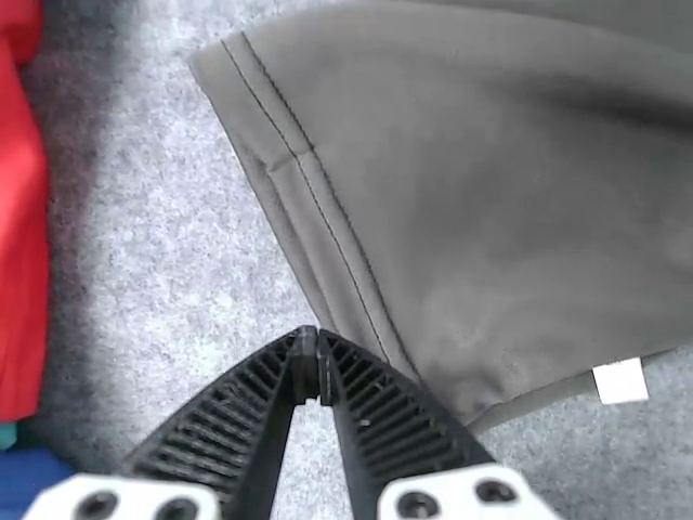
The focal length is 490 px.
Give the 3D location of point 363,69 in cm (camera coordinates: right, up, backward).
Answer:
(1.0, 6.2, -16.5)

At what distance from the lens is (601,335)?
0.568 feet

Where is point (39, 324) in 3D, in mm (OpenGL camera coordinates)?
(-105, -24, -176)

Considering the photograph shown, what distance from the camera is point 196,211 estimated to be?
0.18 metres

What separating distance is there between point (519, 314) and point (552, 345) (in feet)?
0.05

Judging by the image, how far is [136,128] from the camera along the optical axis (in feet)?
0.58

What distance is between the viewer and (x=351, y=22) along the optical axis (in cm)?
16.3

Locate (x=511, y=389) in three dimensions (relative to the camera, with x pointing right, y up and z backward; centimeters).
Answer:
(6.4, -4.8, -17.8)

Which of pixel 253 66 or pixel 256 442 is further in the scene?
pixel 253 66

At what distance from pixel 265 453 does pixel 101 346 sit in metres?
0.12

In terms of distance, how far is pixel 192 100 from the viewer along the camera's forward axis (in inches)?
6.79

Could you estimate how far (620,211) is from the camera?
0.17 meters

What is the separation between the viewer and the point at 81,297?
0.615 ft

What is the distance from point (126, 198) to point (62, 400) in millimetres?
85

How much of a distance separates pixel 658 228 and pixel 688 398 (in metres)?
0.06

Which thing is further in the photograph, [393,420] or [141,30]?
[141,30]

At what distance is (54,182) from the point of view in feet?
0.59

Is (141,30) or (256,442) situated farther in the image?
(141,30)

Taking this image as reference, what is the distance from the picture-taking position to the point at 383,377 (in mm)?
107

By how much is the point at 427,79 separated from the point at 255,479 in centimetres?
13.2

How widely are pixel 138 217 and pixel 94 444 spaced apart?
9.4 cm
